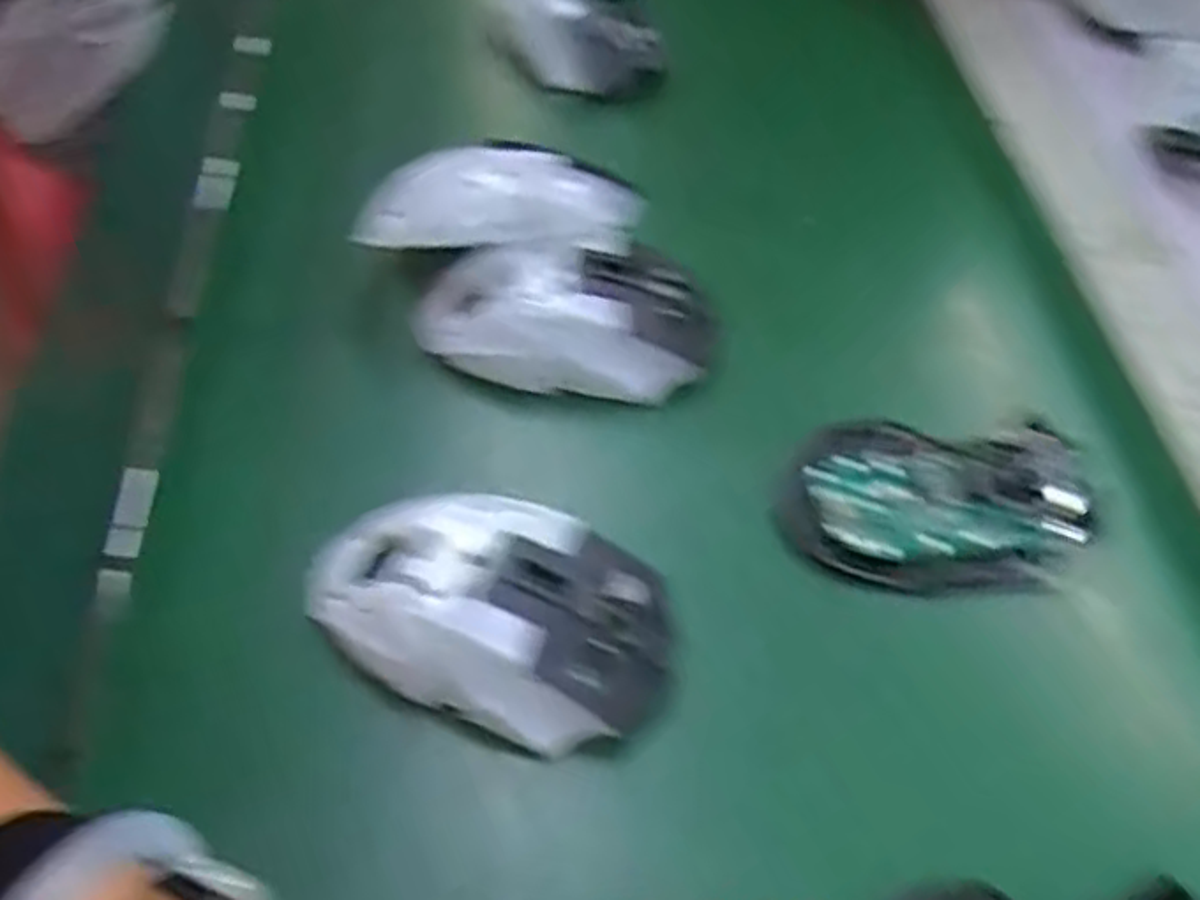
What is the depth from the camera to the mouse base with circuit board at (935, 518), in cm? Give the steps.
Edges: (773, 508), (1095, 508)
True size parallel to the image plane ~ 11.7 cm
Size in pixels = 1095 - 773 = 322 px
Focal length ~ 1020 px
Distance from the camera = focal length * true size / size in pixels = 1020 * 11.7 / 322 = 37.1 cm
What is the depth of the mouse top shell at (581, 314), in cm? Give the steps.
Edges: (414, 310), (714, 342)
True size parallel to the image plane ~ 11.6 cm
Size in pixels = sqrt((714 - 414)**2 + (342 - 310)**2) = 302 px
Distance from the camera = focal length * true size / size in pixels = 1020 * 11.6 / 302 = 39.2 cm
